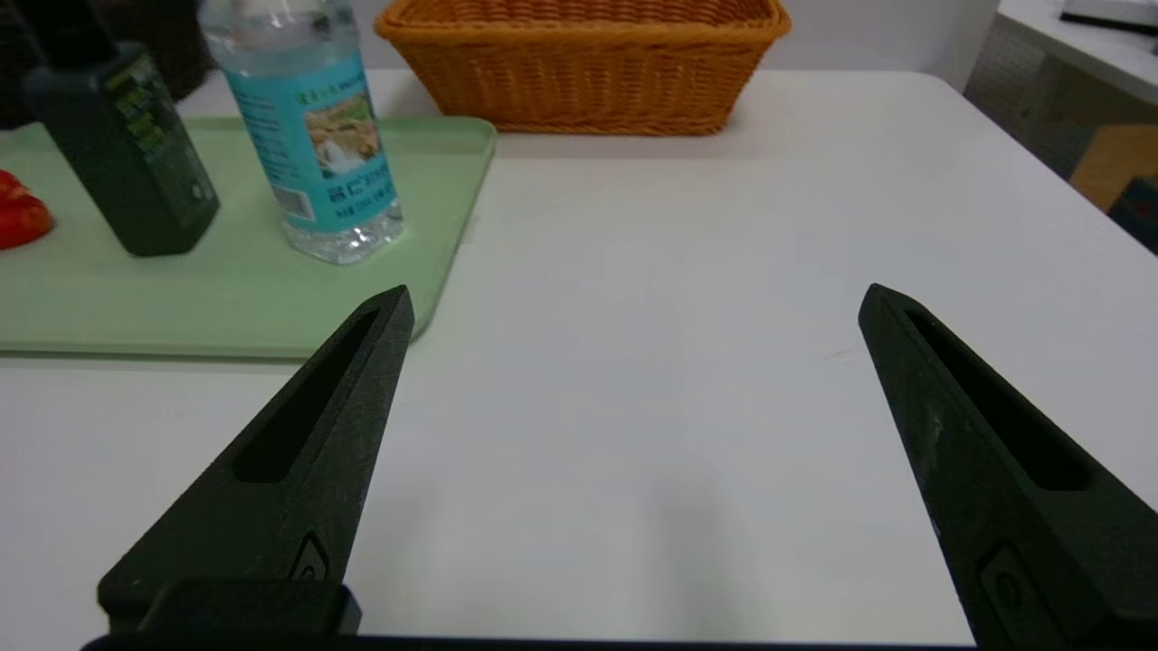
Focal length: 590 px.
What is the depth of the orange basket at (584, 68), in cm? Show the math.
Real size ≈ 24.8 cm
Opposite edges: (410, 68), (756, 68)
Size in pixels = 756 - 410 = 346 px
Distance = focal length * real size / size in pixels = 590 * 24.8 / 346 = 42.3 cm
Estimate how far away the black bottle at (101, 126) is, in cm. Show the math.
Real size ≈ 6.5 cm
Opposite edges: (59, 149), (167, 91)
Size in pixels = sqrt((167 - 59)^2 + (149 - 91)^2) = 123 px
Distance = focal length * real size / size in pixels = 590 * 6.5 / 123 = 31.2 cm
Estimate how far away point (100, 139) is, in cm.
28.9
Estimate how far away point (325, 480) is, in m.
0.078
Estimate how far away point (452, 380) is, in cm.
26.6
